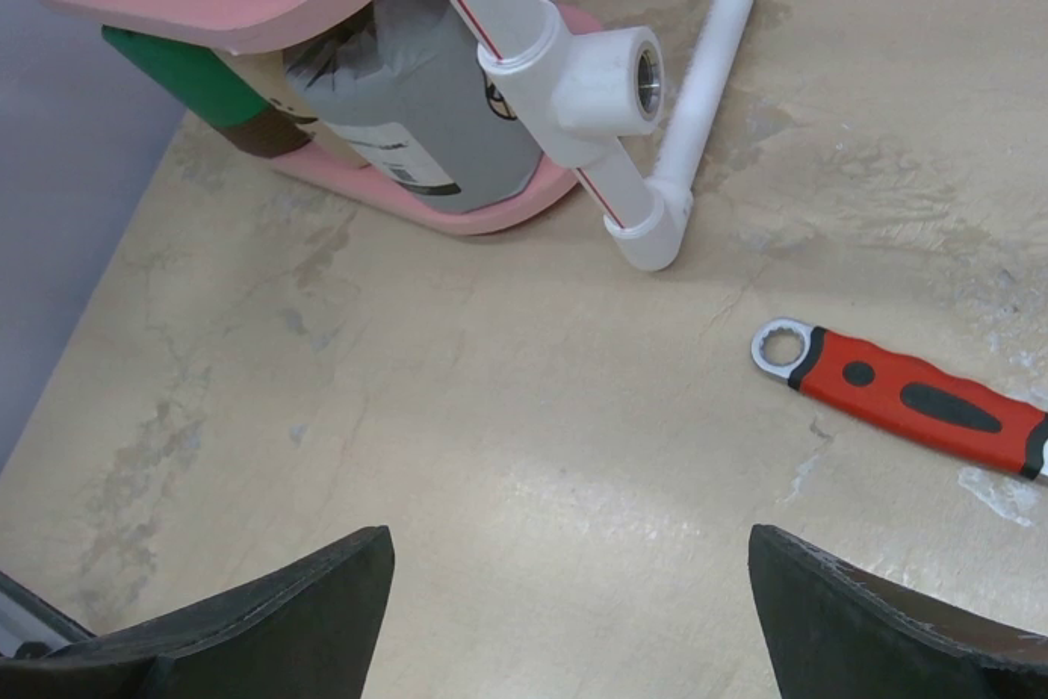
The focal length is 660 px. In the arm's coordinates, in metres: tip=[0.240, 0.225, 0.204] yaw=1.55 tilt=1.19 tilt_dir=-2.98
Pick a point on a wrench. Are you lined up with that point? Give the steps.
Wrench: at (939, 409)
Spot straight below the gripper: (740, 597)
Error right in the picture ≈ 0.099 m
Error up in the picture ≈ 0.073 m
Picture right, in the arm's axes = (cos(yaw), sin(yaw)) = (cos(1.55), sin(1.55)) = (0.021, 1.000)
Picture up, in the arm's axes = (-sin(yaw), cos(yaw)) = (-1.000, 0.021)
Move = error right × picture right + error up × picture up = 0.099 × (0.021, 1.000) + 0.073 × (-1.000, 0.021) = (-0.071, 0.101) m
Target = tip + move = (0.240, 0.225) + (-0.071, 0.101) = (0.169, 0.326) m
Distance to move = √((-0.071)² + 0.101²) = 0.123 m
Lined up (within 0.02 m)? 0.123 ≥ 0.02, so no
